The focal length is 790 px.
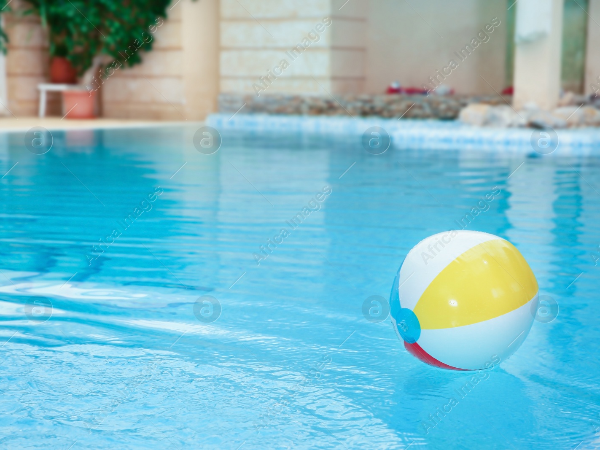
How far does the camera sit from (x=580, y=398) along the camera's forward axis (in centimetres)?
228

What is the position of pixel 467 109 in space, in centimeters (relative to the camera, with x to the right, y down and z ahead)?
(273, -189, 1284)

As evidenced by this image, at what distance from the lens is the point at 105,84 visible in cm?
1775

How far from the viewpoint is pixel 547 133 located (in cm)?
1163

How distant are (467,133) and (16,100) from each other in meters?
10.8

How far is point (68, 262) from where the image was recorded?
397 centimetres

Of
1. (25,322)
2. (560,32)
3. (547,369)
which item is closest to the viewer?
(547,369)

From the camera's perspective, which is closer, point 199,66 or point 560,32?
point 560,32

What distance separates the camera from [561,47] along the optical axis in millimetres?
12701

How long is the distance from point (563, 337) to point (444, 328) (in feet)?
2.34

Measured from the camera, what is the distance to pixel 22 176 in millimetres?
7403

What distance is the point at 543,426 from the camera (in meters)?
2.10

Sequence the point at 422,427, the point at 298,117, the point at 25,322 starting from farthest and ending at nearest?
the point at 298,117 > the point at 25,322 > the point at 422,427

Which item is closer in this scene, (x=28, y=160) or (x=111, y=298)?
(x=111, y=298)

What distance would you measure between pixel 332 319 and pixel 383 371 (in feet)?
1.86

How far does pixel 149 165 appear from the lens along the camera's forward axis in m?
8.35

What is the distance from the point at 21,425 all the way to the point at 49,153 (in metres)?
8.15

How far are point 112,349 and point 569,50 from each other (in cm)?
1440

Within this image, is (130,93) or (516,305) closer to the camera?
(516,305)

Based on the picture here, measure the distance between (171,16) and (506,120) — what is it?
802cm

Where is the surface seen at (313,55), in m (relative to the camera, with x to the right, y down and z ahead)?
(0.28, -3.40, 15.75)

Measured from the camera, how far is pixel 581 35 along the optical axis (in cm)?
1499

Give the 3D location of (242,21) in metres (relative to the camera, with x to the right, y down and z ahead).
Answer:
(-1.19, -4.20, 16.19)
